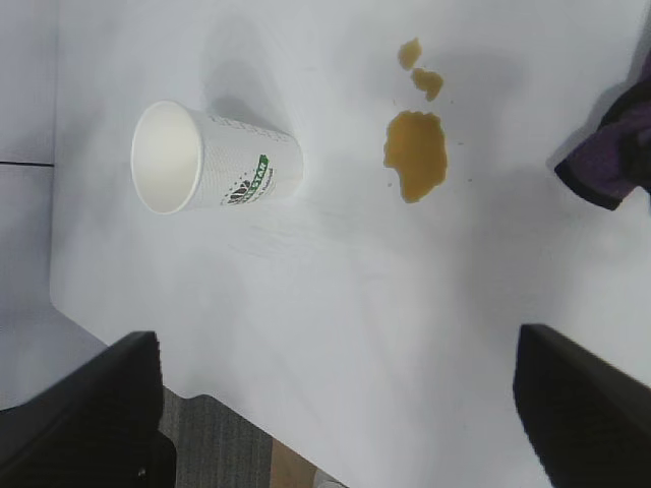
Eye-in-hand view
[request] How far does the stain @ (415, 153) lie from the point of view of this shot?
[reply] The depth is 36.4cm.
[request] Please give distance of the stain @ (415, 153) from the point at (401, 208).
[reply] Best guess: 4.0cm.
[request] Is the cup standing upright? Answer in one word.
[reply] No
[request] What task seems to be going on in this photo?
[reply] A brown spill seems to be getting wiped up from a white surface.
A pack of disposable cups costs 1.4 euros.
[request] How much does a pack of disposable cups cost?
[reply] A pack of disposable cups costs 1.4 euros.
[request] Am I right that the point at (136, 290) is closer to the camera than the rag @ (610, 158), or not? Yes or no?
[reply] no
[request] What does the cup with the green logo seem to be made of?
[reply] The cup seems to be made of paper.
